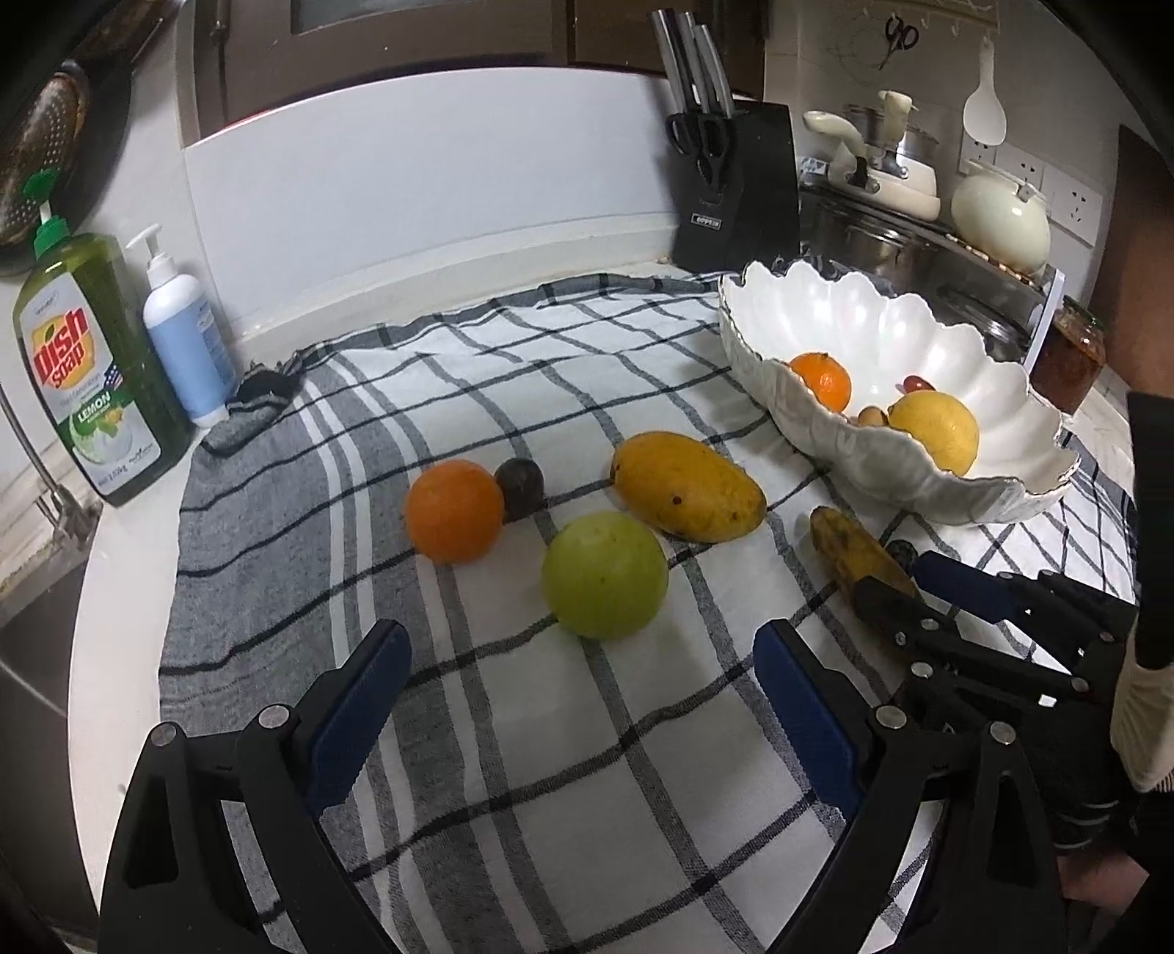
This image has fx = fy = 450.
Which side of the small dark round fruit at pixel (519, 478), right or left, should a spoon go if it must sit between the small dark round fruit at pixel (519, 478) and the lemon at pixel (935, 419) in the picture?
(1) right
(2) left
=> (1) right
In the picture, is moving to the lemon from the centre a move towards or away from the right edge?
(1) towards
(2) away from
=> (1) towards
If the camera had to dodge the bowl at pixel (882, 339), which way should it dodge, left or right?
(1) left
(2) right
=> (1) left
